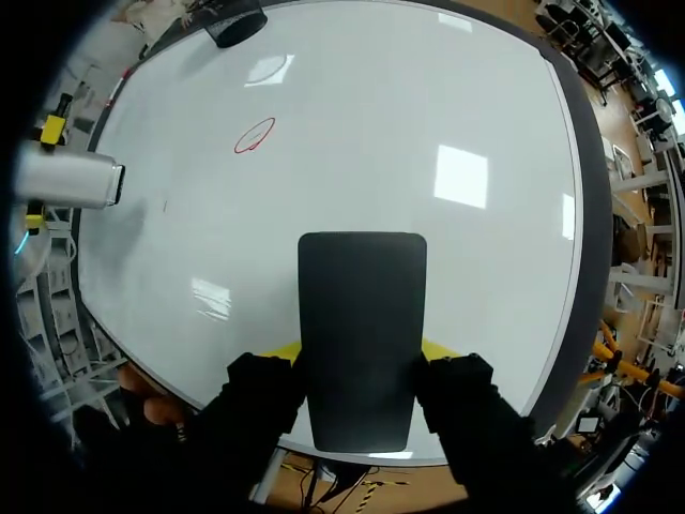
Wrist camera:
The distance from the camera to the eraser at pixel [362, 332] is 8.4 centimetres.
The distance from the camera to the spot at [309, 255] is 8.4 centimetres.
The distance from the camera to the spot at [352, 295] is 8.4 centimetres.
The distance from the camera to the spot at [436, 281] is 16.3 centimetres.
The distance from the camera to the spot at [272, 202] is 16.8 centimetres.
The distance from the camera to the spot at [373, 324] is 8.4 centimetres.
